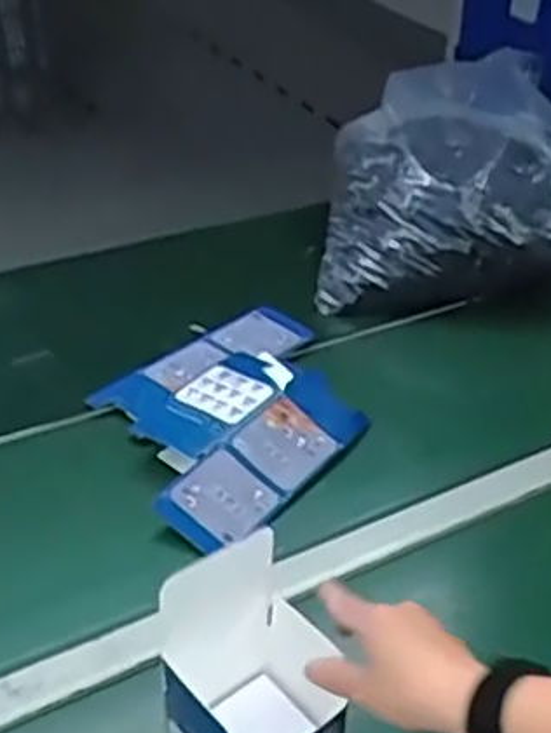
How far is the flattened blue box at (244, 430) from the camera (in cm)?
90.8
